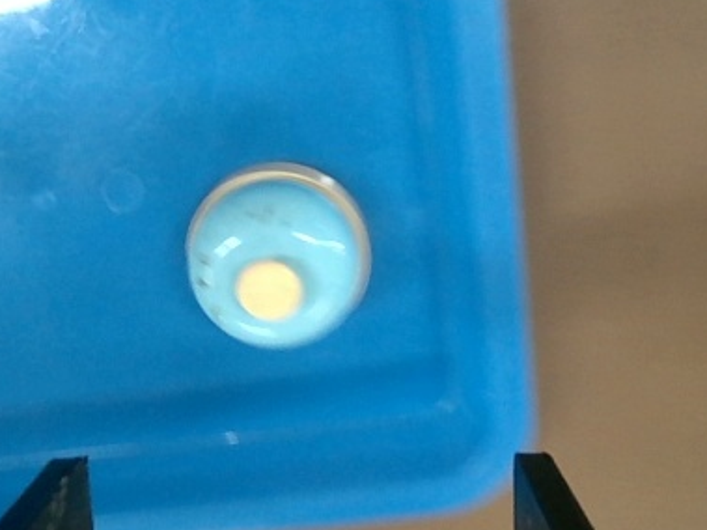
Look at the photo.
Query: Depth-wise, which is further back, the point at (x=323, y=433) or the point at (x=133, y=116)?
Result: the point at (x=323, y=433)
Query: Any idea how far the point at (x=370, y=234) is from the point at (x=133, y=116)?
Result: about 0.096 m
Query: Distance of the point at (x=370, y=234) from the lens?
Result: about 0.269 m
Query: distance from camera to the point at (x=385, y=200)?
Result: about 0.265 m
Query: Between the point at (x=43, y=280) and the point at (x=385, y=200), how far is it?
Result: about 0.135 m
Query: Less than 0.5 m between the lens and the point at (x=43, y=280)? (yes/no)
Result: yes
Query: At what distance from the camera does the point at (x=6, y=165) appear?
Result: about 0.262 m
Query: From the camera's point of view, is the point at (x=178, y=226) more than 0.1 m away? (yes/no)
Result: yes
